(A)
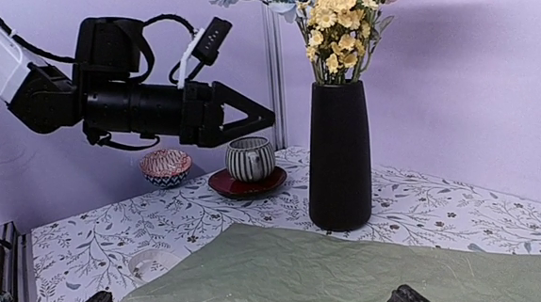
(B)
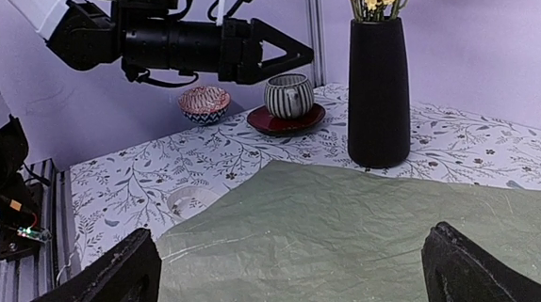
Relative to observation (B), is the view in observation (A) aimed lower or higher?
higher

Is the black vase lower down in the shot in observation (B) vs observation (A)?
no

